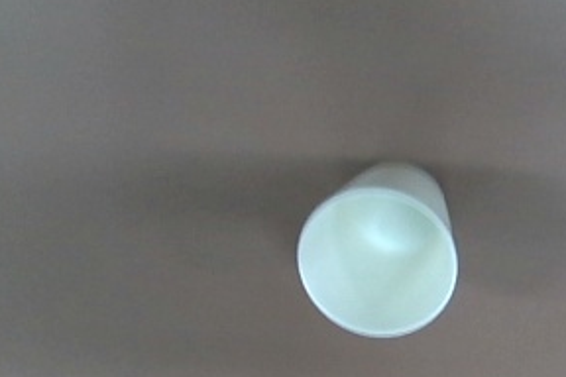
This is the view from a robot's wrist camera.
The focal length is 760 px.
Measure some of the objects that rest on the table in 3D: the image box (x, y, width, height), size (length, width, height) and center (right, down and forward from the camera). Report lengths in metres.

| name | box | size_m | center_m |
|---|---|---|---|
| white cup | [297, 163, 161, 175] | [0.076, 0.075, 0.078] | [0.054, 0.025, 0.395] |

